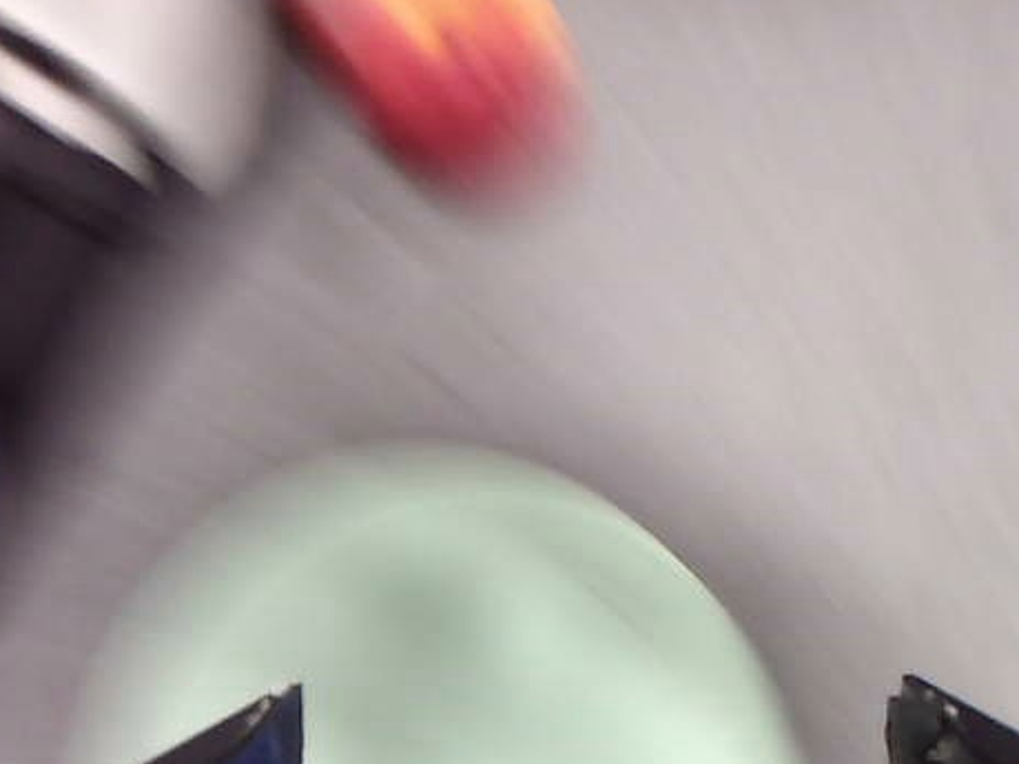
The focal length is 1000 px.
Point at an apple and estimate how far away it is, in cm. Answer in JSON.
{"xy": [439, 67], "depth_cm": 30.7}
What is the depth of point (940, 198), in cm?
30.1
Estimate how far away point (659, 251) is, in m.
0.322
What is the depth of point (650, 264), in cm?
32.2
